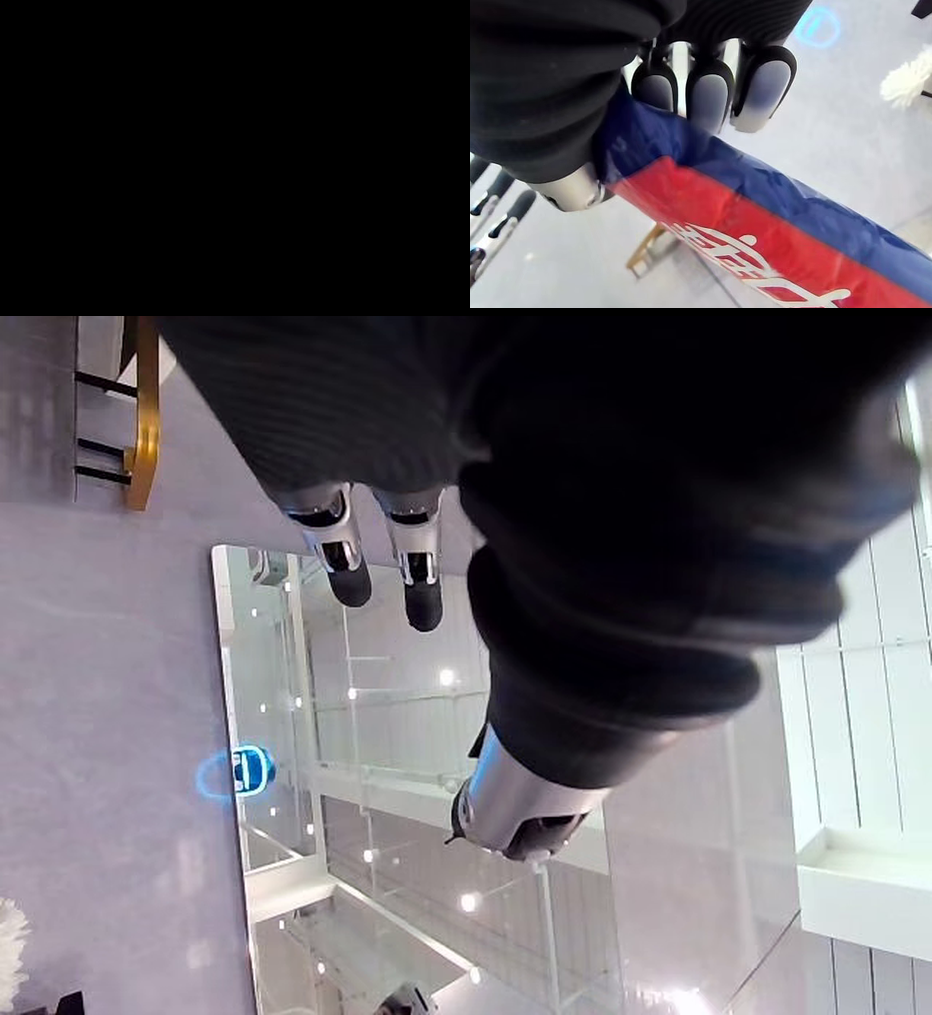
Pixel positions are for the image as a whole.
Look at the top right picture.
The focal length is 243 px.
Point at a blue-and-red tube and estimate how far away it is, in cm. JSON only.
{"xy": [767, 238], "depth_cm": 7.3}
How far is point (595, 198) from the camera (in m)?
0.089
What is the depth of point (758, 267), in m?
0.077
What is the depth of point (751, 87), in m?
0.092
